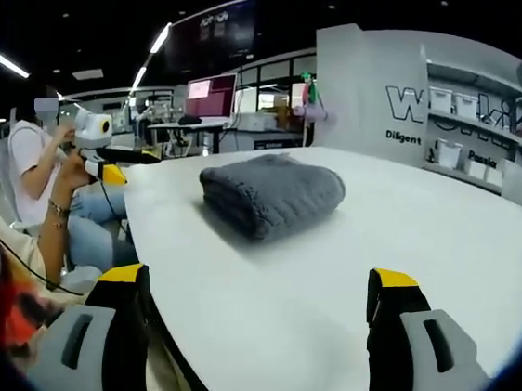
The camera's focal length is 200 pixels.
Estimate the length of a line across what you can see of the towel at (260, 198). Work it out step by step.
Physical size ≈ 21.1 cm
Endpoints: (213, 210), (342, 180)
Size in the image = sqrt((342 - 213)^2 + (210 - 180)^2) = 132 px
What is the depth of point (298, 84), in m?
3.613
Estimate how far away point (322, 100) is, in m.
2.651
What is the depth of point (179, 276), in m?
0.163
